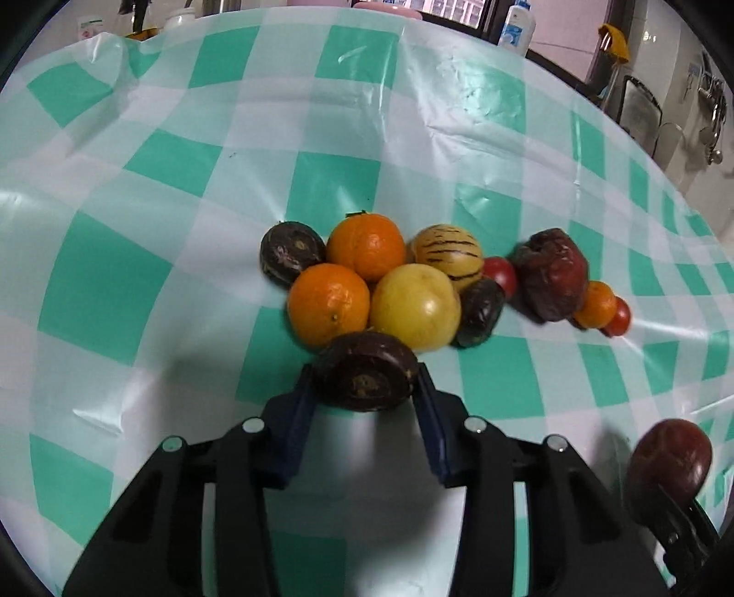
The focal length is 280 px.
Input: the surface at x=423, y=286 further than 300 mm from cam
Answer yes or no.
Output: no
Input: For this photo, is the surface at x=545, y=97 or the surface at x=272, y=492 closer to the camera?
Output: surface at x=272, y=492
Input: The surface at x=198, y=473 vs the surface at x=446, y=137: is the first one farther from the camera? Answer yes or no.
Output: no
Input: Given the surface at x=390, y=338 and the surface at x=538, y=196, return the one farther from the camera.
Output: surface at x=538, y=196
